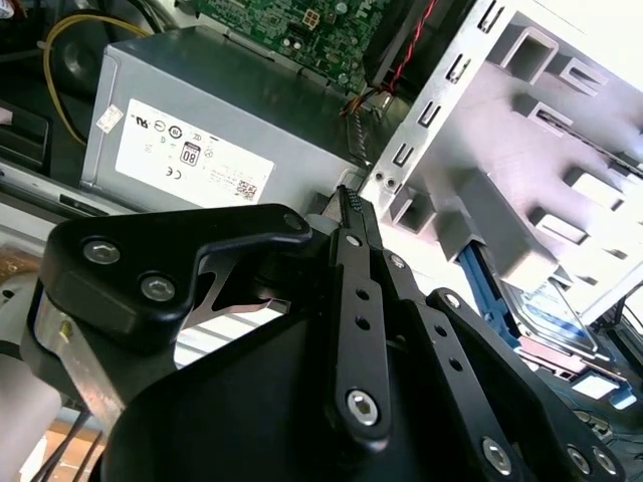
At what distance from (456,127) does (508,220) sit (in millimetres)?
105

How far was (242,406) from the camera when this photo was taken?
0.207ft

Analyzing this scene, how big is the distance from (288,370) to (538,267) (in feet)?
0.751

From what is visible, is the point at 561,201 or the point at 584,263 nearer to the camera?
the point at 561,201

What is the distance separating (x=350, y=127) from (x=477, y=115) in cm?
14.4

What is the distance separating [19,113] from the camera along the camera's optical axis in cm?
20.5

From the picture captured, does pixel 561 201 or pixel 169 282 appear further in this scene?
pixel 561 201

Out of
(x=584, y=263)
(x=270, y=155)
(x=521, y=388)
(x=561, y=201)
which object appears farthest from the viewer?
(x=584, y=263)

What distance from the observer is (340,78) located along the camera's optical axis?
31.5 cm

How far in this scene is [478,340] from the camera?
0.339 feet

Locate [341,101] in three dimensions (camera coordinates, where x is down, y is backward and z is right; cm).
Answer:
(-10.8, -31.4, 1.6)

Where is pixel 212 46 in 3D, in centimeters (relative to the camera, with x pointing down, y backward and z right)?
(-13.1, -27.0, -7.4)

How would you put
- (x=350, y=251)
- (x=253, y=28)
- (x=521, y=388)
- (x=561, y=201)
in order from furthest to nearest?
(x=561, y=201), (x=253, y=28), (x=350, y=251), (x=521, y=388)

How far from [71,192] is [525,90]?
33.9 centimetres

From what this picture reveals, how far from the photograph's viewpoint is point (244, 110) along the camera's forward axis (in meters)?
0.195

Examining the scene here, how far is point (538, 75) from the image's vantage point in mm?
285

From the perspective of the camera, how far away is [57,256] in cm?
7.0

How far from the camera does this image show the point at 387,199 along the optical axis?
203mm

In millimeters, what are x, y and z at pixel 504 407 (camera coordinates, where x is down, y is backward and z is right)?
(39, -91, 43)

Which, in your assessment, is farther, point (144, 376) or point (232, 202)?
point (232, 202)

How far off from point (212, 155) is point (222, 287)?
0.122 m

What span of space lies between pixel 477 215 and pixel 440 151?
0.070 metres

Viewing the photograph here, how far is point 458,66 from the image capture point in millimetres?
167
